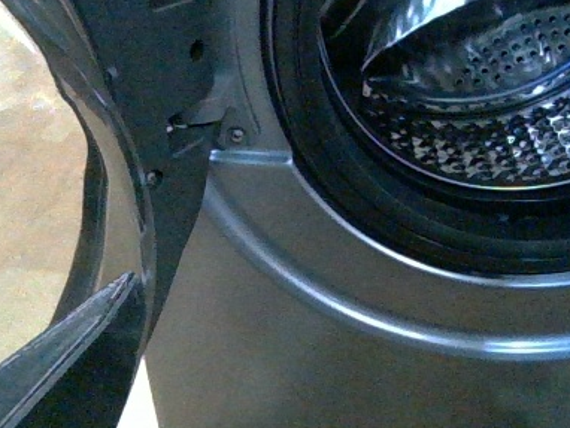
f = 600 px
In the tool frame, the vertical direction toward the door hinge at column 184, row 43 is down.
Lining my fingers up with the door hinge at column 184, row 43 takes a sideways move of 85 millimetres to the left.
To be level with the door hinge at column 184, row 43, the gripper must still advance 237 millimetres.
